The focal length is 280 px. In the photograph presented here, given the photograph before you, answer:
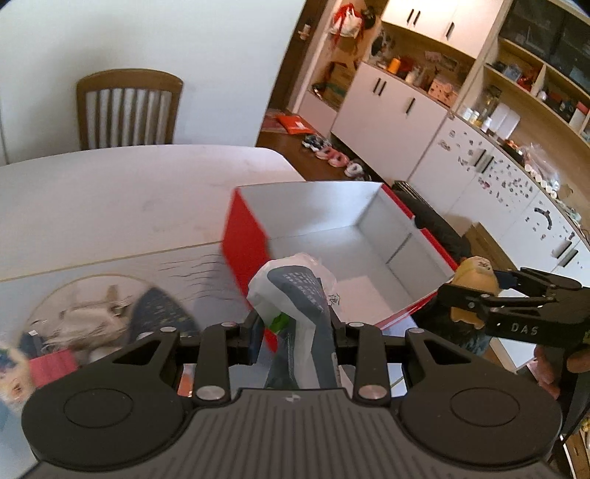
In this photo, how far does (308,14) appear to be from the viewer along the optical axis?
211.4 cm

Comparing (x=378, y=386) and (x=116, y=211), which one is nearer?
(x=378, y=386)

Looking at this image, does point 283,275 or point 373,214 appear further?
point 373,214

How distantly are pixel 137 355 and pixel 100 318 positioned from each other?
187 millimetres

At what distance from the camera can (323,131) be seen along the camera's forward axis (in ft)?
8.677

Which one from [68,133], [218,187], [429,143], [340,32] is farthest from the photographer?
[340,32]

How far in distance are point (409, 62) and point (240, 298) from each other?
2576 mm

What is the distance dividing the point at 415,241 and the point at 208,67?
3.482 feet

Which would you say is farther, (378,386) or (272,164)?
(272,164)

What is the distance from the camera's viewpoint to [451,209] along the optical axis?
5.474 ft

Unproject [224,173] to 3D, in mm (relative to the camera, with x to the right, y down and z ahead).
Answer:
(-133, -141, 520)

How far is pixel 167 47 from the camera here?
790mm

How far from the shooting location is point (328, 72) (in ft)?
8.183

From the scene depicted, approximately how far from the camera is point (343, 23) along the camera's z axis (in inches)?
82.28

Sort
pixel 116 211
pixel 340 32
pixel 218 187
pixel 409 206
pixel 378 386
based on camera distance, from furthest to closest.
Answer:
pixel 340 32 → pixel 409 206 → pixel 218 187 → pixel 116 211 → pixel 378 386

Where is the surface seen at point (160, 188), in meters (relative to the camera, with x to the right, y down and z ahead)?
(-0.229, -0.099, 0.435)

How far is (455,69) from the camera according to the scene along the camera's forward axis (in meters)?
1.625

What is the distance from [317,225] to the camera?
468mm

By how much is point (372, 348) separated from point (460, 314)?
152 millimetres

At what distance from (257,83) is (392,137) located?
128.5 centimetres

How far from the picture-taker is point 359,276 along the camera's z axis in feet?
1.447

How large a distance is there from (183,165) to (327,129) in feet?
7.874

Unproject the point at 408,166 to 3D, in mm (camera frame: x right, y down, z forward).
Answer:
(881, -590, 1897)
